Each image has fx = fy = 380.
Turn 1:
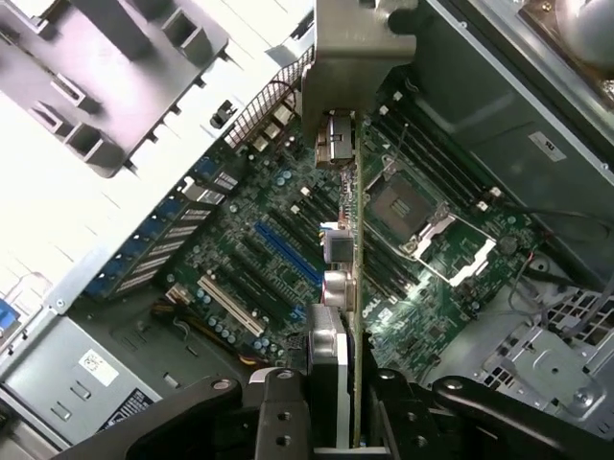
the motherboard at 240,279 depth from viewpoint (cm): 40.4
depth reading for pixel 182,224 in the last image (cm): 32.6
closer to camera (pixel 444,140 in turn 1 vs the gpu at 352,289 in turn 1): gpu at 352,289 in turn 1
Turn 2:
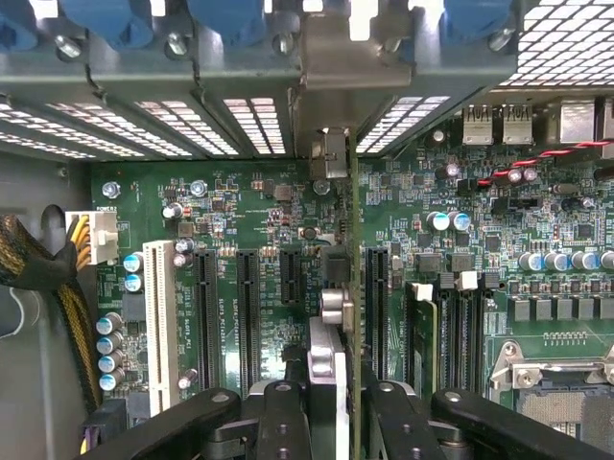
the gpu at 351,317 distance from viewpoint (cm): 11.6
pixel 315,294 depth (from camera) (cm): 18.4
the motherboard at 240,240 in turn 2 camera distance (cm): 18.2
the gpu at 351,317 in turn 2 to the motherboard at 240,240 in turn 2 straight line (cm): 8.3
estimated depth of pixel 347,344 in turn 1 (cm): 12.2
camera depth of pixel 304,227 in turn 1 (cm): 40.3
